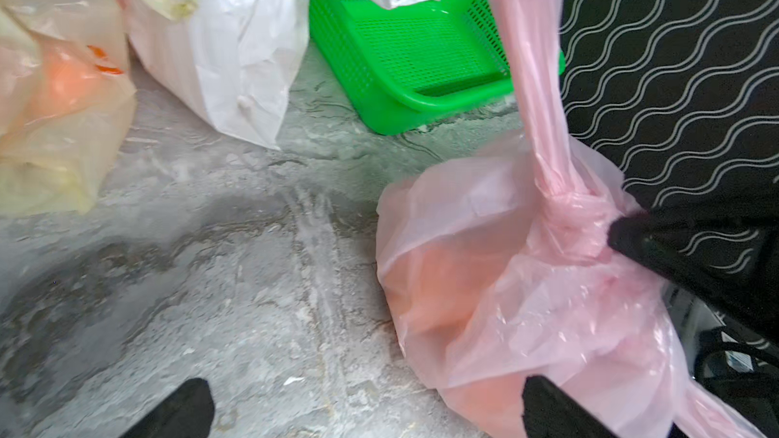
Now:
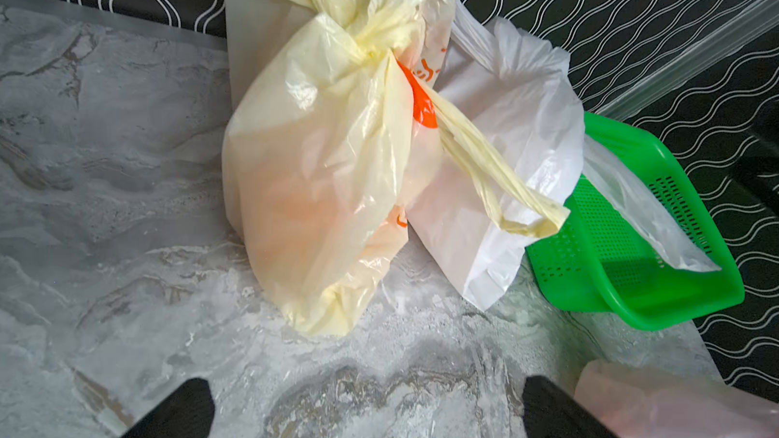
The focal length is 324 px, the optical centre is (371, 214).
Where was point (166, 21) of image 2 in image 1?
out of view
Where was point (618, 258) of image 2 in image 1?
[459, 79]
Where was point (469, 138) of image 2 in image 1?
out of view
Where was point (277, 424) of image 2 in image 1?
[19, 317]
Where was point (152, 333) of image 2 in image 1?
out of view
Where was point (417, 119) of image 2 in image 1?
out of view
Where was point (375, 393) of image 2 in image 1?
[157, 259]
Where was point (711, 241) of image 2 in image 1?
hidden
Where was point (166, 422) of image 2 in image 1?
on the gripper
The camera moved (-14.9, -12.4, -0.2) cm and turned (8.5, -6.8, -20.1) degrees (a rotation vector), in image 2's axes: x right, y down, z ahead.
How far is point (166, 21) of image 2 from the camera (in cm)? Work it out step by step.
In image 1: out of view, so can't triangulate
Depth ≈ 34.0 cm
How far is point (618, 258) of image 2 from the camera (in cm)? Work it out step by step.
In image 1: (459, 79)
Lens distortion: small, but non-square pixels can throw off triangulation
Depth ≈ 52.8 cm
